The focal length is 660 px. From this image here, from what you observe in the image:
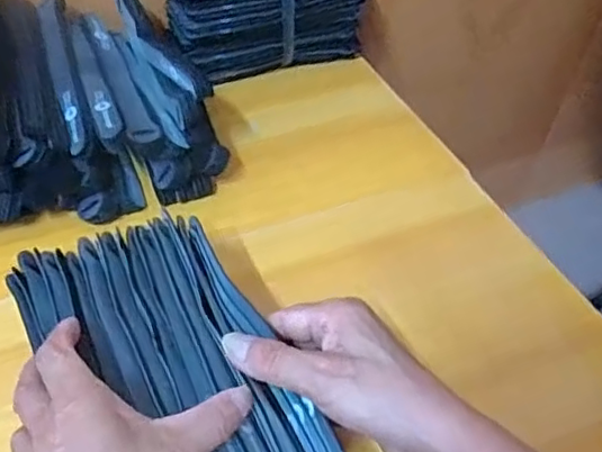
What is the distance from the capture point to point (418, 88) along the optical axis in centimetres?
137.1

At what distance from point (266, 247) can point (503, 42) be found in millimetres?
841

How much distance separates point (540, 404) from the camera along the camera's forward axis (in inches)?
23.55

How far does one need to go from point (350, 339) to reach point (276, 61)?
1.386 feet

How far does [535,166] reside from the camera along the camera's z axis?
1.310m

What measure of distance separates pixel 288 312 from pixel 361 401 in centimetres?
8.0

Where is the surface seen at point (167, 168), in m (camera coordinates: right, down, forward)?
(-0.115, -0.049, 0.557)

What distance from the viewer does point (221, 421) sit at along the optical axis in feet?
1.103

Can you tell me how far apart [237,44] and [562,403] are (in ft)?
1.492

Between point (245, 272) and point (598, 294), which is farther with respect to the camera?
point (598, 294)

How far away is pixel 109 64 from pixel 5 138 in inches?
5.03

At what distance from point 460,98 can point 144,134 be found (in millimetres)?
926

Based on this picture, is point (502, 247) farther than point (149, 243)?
Yes

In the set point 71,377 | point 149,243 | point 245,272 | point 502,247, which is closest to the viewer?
point 71,377

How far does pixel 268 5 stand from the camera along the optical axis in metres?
0.675

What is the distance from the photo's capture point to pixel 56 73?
22.30 inches

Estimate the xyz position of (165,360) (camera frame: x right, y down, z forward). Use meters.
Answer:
(-0.078, 0.078, 0.375)

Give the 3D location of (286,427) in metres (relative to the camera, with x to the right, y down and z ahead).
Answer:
(-0.009, 0.113, 0.368)

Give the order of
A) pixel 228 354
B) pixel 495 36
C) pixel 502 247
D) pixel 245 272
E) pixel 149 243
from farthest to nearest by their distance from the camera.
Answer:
pixel 495 36 → pixel 502 247 → pixel 245 272 → pixel 149 243 → pixel 228 354

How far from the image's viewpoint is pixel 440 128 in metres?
1.368

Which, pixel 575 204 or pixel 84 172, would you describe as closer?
pixel 84 172

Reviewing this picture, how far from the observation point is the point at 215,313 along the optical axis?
15.90 inches

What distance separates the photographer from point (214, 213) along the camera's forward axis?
58.8cm
